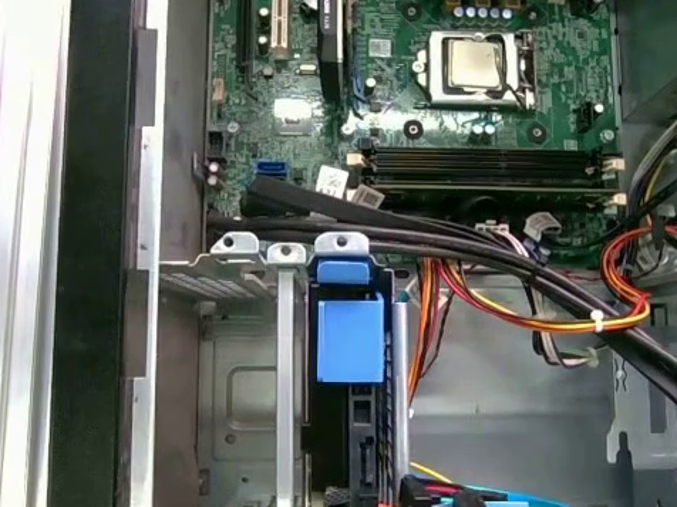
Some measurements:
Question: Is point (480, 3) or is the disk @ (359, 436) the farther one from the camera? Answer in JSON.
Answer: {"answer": "point (480, 3)"}

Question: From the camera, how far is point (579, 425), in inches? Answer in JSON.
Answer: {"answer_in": 12.7}

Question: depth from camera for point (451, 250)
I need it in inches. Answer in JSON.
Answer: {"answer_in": 10.2}

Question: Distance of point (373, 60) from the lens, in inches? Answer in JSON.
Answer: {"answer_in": 13.5}

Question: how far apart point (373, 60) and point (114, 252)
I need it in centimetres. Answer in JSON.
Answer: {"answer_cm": 22.9}

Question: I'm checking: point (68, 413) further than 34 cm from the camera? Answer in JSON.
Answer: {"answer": false}

